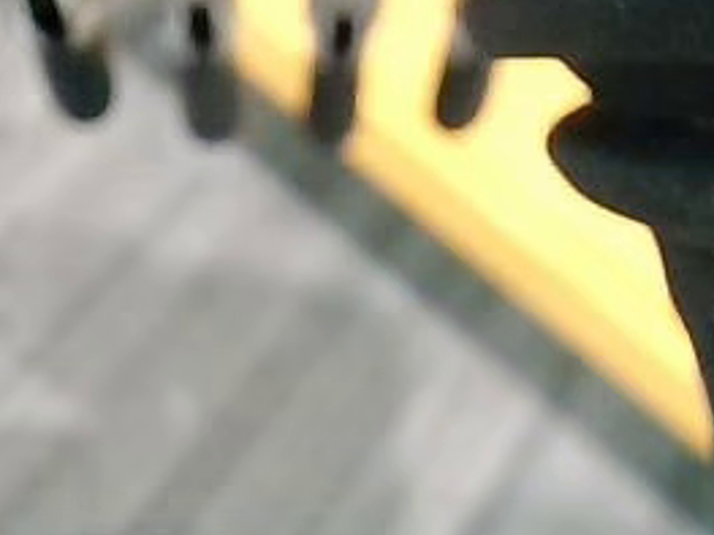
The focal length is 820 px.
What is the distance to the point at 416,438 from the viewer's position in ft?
1.824

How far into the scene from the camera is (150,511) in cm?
48.1

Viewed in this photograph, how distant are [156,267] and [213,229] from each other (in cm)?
4.9

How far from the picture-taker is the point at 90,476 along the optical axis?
47.7 centimetres

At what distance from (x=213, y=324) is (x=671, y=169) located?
1.590ft

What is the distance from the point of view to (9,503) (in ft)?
1.499

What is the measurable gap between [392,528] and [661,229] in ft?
1.599

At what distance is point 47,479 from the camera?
0.469m

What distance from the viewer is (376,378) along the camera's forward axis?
56.1 cm

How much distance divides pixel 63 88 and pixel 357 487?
0.418 meters

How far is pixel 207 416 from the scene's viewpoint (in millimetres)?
514

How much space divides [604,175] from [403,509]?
1.606ft

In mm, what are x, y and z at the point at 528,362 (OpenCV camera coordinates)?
(119, 69, 605)

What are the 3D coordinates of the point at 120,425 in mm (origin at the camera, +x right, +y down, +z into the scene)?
(-147, 99, 493)

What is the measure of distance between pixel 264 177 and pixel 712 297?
0.524 metres

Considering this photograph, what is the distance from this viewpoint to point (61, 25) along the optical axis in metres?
0.142

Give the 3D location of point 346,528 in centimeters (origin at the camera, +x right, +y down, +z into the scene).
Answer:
(-0.8, 16.6, 51.8)

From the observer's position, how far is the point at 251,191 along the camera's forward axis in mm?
579
